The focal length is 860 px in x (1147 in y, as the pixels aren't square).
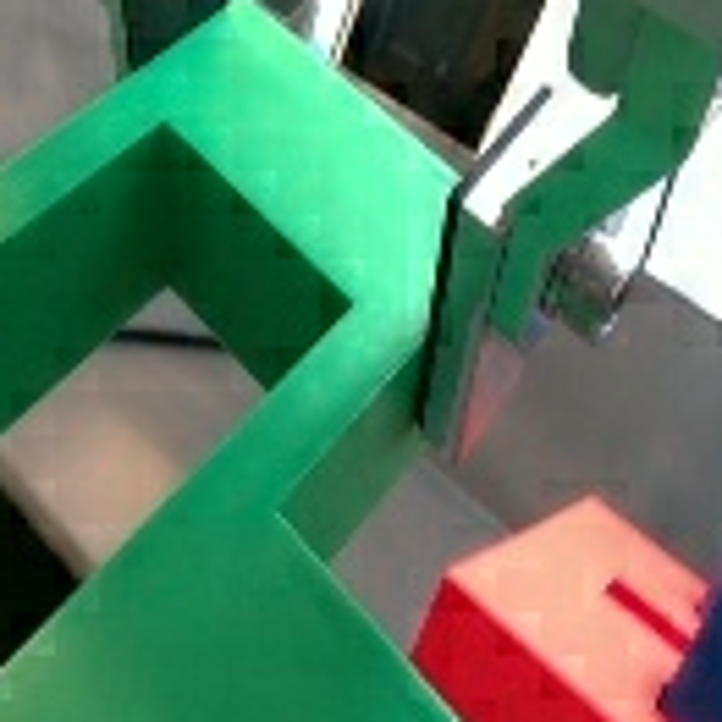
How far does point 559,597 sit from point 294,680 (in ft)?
0.73

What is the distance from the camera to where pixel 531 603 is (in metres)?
0.28

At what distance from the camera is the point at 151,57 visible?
0.15 metres

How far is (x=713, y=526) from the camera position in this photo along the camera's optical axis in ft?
1.70

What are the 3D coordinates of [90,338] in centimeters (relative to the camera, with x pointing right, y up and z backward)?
(-4.9, 0.3, -15.3)

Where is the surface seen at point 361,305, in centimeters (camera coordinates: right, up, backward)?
(0.0, 0.6, -12.9)

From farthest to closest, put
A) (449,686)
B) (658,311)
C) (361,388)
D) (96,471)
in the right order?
(658,311) → (96,471) → (449,686) → (361,388)

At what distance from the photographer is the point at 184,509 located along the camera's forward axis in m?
0.10

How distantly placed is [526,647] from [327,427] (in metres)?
0.16

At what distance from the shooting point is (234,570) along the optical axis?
101mm

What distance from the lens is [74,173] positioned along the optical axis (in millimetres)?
134

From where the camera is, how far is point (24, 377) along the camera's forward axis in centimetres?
14.3

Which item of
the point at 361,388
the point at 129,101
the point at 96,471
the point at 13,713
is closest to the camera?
the point at 13,713

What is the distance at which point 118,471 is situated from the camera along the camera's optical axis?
0.33 meters

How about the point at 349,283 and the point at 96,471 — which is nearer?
the point at 349,283

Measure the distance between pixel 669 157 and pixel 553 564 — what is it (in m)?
0.25

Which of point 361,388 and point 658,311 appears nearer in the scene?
point 361,388

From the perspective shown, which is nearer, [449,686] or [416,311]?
[416,311]

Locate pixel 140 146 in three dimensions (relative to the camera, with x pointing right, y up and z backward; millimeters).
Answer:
(-37, 27, -141)

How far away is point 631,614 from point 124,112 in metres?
0.26

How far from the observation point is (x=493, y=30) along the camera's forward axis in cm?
285.0

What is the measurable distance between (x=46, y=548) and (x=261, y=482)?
0.08 m

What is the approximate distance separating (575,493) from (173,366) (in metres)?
0.26
